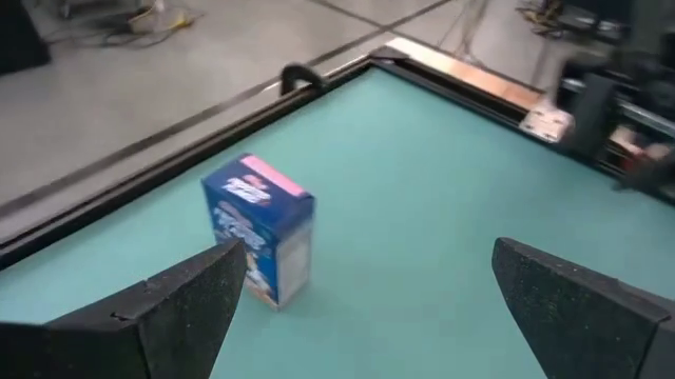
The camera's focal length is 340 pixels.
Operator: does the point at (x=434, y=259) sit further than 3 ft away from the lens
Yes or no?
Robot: No.
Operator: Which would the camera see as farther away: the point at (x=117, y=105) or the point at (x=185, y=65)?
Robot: The point at (x=185, y=65).
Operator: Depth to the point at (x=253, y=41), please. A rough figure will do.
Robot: 9 ft.
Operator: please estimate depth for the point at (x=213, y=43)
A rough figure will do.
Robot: 9 ft.
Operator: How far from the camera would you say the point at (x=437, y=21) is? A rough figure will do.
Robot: 11 ft.
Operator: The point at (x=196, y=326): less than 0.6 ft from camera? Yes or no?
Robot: Yes.
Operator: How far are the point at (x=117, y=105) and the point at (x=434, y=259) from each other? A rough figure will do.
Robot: 8 ft.
